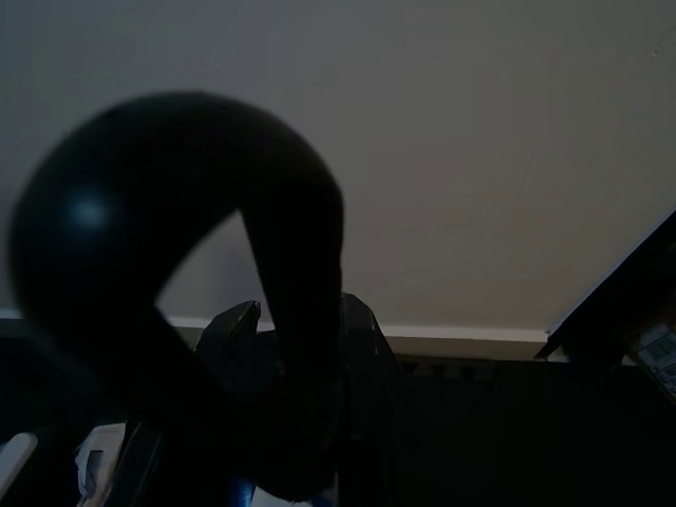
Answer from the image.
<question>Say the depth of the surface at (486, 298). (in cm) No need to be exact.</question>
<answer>63cm.</answer>
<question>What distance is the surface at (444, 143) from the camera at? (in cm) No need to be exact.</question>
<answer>42cm.</answer>
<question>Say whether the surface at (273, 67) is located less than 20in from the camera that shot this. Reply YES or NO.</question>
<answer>YES.</answer>
